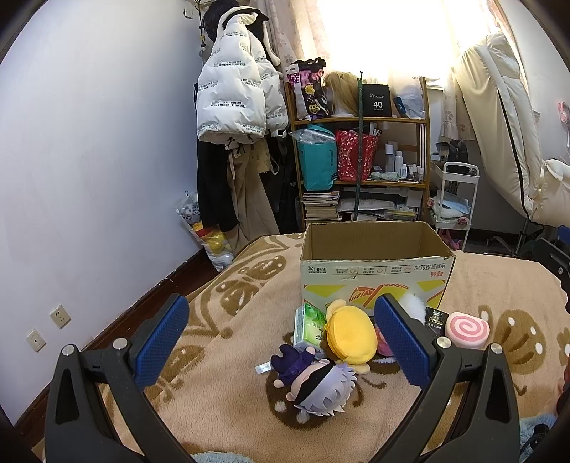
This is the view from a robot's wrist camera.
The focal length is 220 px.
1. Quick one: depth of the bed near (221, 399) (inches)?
8.9 in
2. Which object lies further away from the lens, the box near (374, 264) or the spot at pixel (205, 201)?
the spot at pixel (205, 201)
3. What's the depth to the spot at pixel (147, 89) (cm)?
80.6 cm
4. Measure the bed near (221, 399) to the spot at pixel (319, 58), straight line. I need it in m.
1.282 m
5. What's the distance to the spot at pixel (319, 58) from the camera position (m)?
0.834 m
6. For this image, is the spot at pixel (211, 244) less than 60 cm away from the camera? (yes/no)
no
